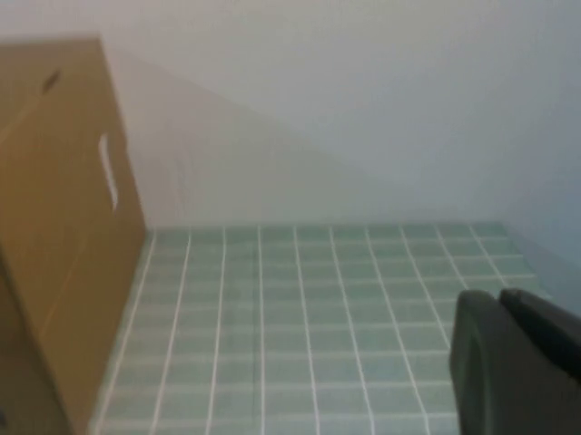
Please tell me the depth of the wall near (363, 91) as seen from the camera. If something is missing from the image, reply "missing".
Answer: 25in.
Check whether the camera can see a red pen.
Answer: No.
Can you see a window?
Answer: No.
